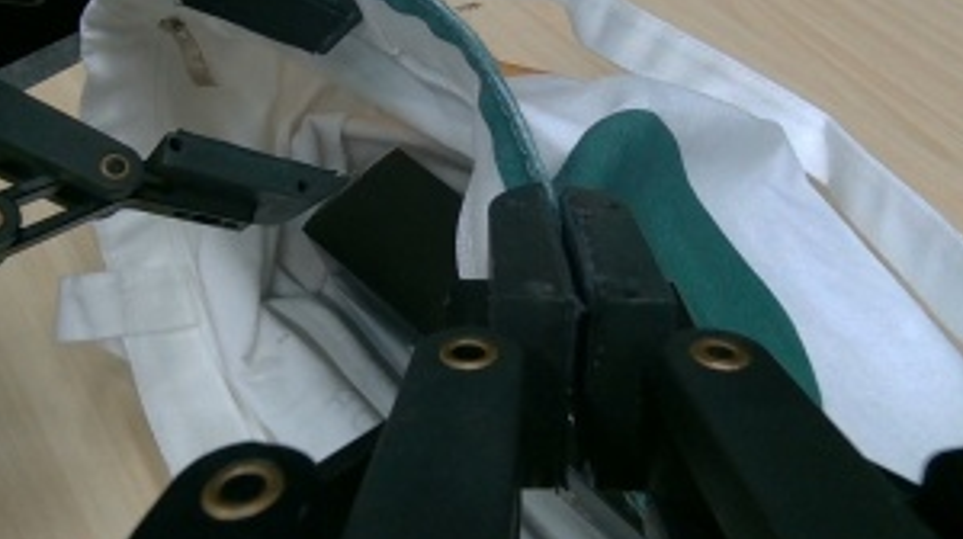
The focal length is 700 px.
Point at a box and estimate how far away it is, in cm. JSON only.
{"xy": [393, 226], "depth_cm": 25.0}
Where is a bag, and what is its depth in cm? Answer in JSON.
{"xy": [296, 117], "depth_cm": 28.6}
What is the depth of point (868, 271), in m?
0.27
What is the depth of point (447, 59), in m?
0.16
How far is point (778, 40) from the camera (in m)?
0.37
